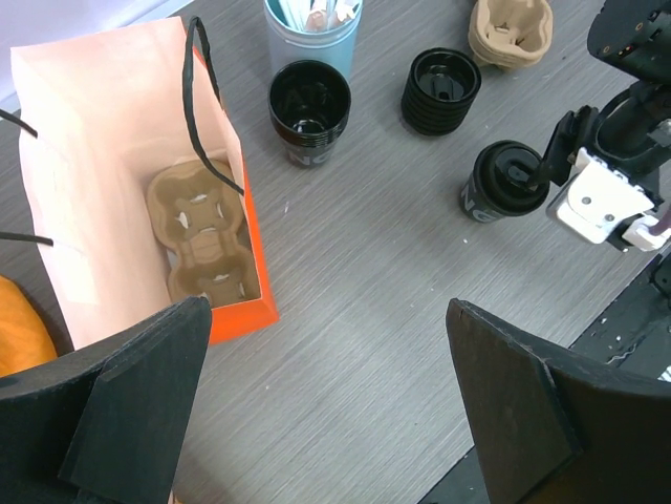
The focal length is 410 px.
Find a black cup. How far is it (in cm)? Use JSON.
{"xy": [497, 191], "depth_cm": 45.1}
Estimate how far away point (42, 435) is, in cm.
6.3
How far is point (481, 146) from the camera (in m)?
0.578
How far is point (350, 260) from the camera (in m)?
0.531
